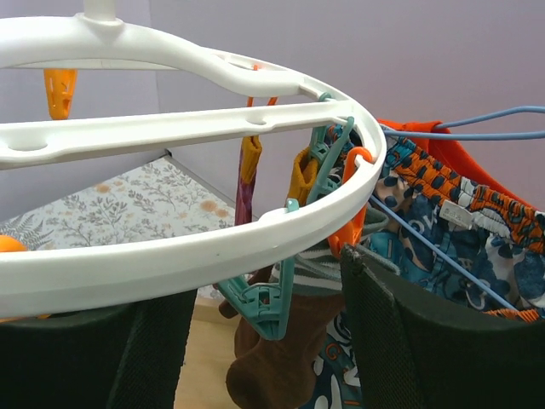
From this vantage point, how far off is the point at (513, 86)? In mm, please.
399mm
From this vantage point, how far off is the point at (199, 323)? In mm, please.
569mm
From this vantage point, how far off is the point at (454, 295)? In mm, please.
284mm
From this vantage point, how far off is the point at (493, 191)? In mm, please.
230mm
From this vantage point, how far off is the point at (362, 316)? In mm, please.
112mm
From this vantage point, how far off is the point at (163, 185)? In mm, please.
839mm
